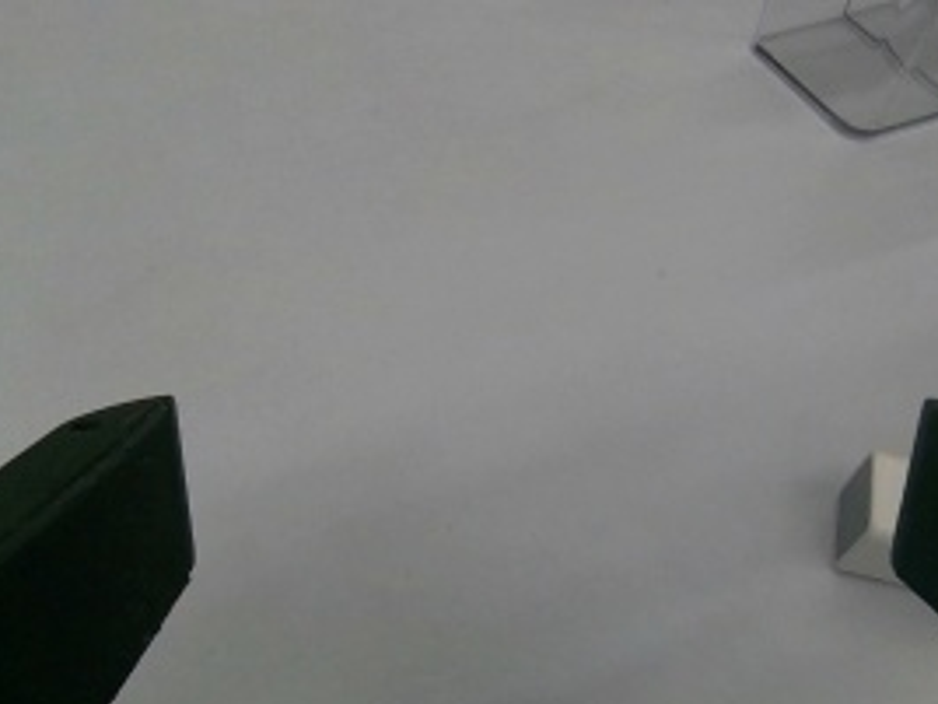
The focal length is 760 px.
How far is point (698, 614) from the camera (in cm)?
15.6
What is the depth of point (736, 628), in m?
0.15
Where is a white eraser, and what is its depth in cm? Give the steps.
Location: (873, 495)
Edge pixels: (865, 577), (874, 455)
Size in the image = sqrt((874 - 865)^2 + (577 - 455)^2) = 122 px
Actual size: about 2.6 cm
Depth = focal length * actual size / size in the image = 760 * 2.6 / 122 = 16.2 cm
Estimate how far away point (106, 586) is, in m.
0.07
